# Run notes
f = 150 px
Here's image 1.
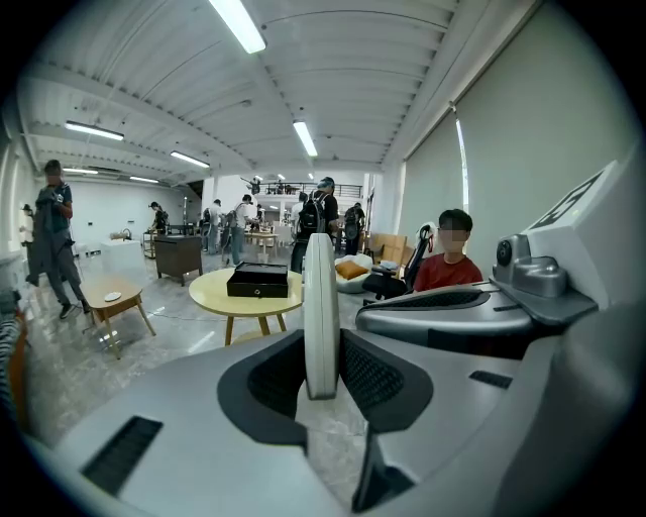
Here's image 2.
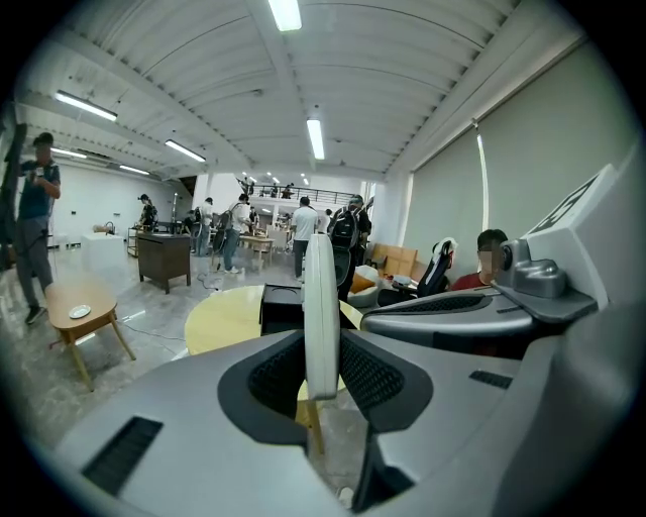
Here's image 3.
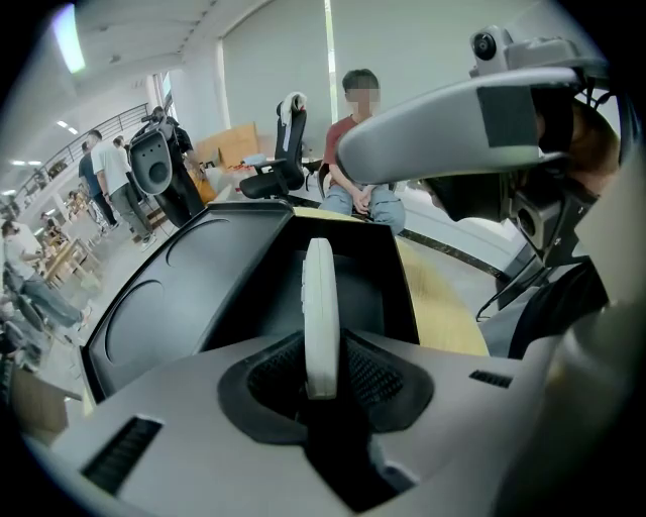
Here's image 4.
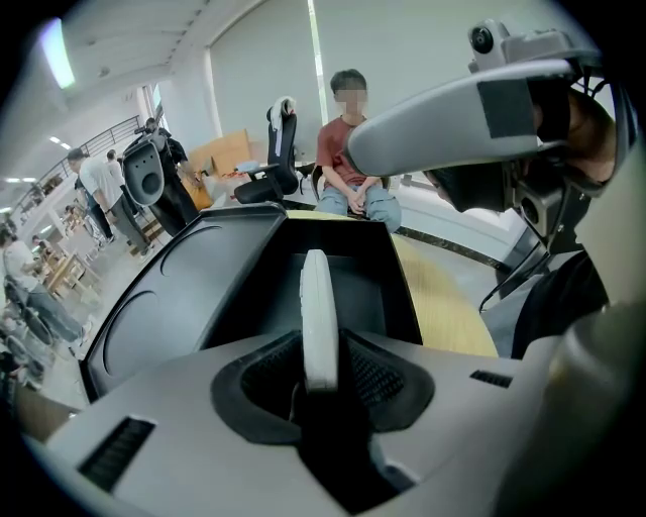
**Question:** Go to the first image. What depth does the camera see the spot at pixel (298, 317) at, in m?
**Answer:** 1.78 metres.

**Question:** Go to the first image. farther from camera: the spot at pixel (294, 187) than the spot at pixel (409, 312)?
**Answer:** Yes.

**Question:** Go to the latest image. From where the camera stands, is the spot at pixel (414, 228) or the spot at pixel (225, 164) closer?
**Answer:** The spot at pixel (414, 228).

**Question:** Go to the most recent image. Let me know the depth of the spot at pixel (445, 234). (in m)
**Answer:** 1.17 metres.

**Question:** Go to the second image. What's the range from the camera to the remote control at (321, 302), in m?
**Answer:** 0.09 metres.

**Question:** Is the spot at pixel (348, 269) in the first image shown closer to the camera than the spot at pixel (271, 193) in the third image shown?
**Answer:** No.

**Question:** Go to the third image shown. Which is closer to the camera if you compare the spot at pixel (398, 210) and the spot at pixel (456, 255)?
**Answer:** The spot at pixel (398, 210).

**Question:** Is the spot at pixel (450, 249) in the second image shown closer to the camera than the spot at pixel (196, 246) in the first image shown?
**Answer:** Yes.

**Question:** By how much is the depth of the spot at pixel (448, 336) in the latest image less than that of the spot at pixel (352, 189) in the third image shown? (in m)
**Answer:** 0.79 metres.

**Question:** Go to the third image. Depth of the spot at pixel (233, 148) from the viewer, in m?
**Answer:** 1.89 metres.

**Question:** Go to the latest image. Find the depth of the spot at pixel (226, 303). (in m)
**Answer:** 0.09 metres.

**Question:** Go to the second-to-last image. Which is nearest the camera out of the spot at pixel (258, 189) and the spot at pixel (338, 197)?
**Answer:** The spot at pixel (338, 197).

